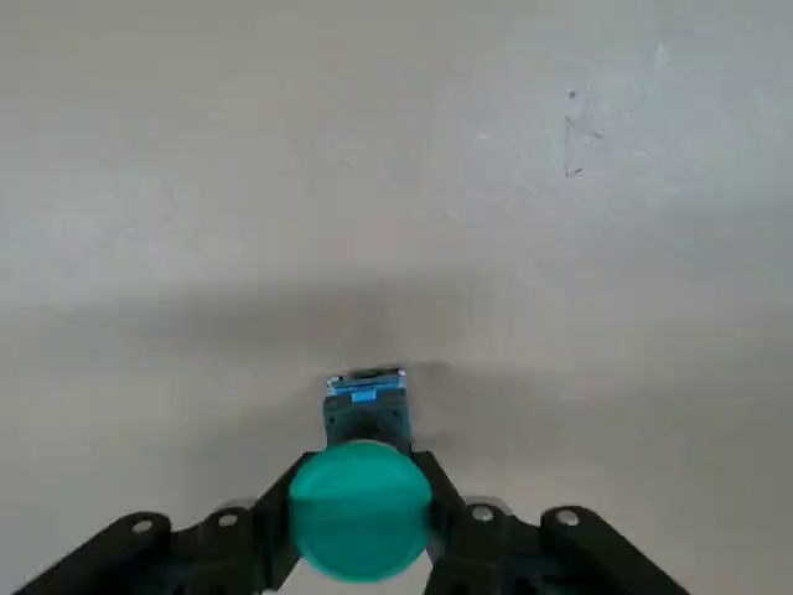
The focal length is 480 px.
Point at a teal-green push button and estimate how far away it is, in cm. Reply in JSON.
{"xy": [359, 498], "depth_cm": 12.3}
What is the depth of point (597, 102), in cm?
18.0
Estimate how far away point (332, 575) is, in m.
0.124
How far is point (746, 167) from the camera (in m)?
0.179
